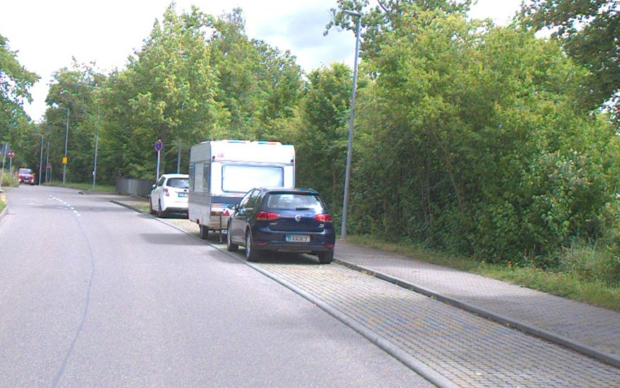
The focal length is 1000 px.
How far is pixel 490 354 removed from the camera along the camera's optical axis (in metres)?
9.68

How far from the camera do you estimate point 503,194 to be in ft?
67.9

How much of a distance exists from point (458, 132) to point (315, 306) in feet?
33.6

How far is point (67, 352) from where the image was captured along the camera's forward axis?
368 inches

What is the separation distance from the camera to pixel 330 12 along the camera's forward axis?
67.2 metres

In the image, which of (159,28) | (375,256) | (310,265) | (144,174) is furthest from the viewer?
(144,174)

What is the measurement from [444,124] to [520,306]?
828 centimetres

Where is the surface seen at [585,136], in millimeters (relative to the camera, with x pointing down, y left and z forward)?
(-1023, -5096, 19165)

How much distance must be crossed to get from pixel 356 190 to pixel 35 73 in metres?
42.6

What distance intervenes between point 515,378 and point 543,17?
17.7 ft

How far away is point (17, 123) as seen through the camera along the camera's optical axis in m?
65.5

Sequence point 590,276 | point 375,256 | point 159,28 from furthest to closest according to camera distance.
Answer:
point 159,28 → point 375,256 → point 590,276

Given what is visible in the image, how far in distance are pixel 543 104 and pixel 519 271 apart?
3717 mm

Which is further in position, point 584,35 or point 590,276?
point 590,276

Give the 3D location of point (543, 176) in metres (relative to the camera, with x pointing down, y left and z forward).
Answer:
(-0.31, -4.33, 19.13)

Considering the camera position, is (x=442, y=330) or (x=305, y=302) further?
(x=305, y=302)

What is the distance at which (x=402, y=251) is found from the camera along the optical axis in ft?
77.5

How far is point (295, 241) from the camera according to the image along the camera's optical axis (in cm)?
1978

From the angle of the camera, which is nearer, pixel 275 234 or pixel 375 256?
pixel 275 234

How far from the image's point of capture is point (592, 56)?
13944mm

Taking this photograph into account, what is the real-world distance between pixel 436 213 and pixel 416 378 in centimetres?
1569

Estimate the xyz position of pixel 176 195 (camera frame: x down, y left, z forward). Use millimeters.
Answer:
(48, 5078, 37962)

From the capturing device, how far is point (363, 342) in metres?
10.3
